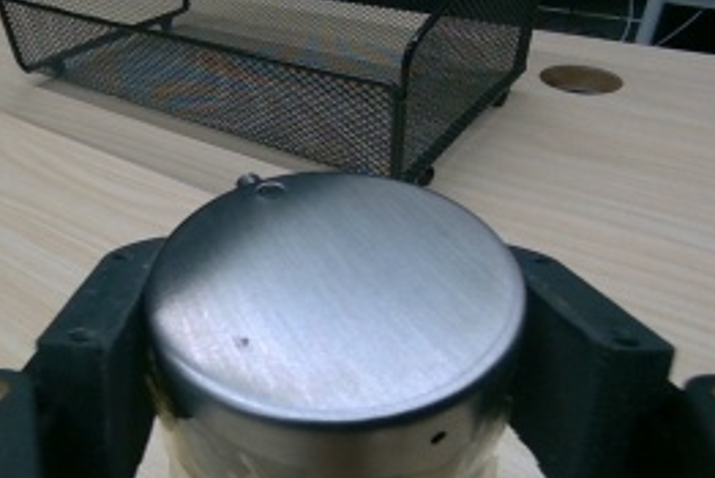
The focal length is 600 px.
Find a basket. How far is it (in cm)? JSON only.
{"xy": [317, 31], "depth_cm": 46.7}
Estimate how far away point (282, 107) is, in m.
0.29
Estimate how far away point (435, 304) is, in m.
0.07
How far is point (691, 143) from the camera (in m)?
0.31
